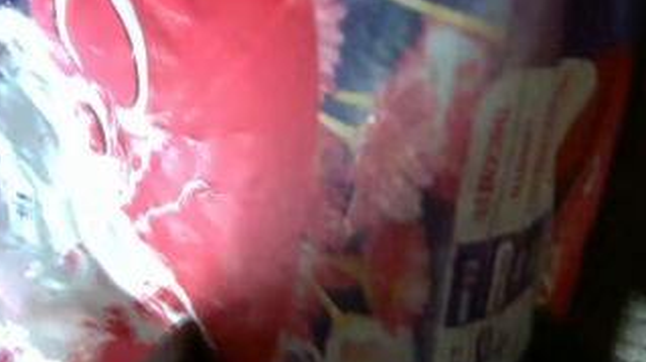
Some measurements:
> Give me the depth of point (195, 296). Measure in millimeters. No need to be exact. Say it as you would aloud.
Seventy-five millimetres.
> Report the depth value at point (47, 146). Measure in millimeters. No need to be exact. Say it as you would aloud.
Eighty-four millimetres.
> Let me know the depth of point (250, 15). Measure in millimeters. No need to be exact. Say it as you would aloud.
Sixty-one millimetres.
